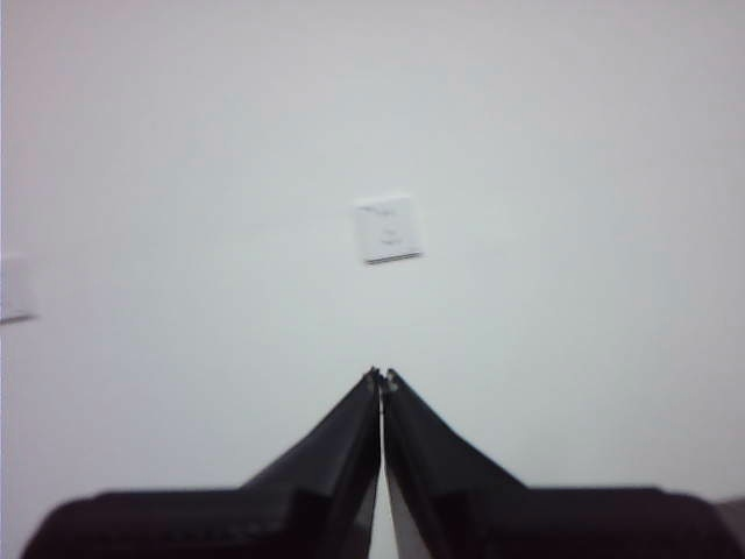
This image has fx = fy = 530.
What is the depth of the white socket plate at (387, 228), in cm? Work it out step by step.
True size ≈ 10.0 cm
Opposite edges: (380, 197), (392, 261)
Size in the image = √((392 - 380)² + (261 - 197)²) = 65 px
Distance = focal length × true size / size in the image = 530 × 10.0 / 65 = 81.5 cm
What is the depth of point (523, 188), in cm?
82.1
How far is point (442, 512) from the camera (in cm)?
6.8
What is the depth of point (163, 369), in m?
0.788
